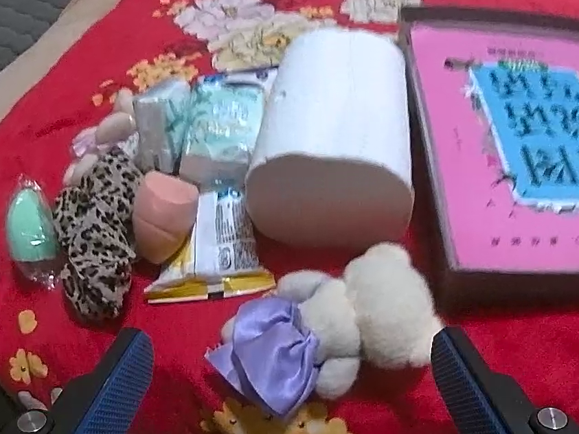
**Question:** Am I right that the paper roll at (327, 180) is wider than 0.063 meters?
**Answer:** Yes.

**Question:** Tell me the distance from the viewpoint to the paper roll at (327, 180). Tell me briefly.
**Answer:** The z-distance from the camera to the paper roll at (327, 180) is 209 millimeters.

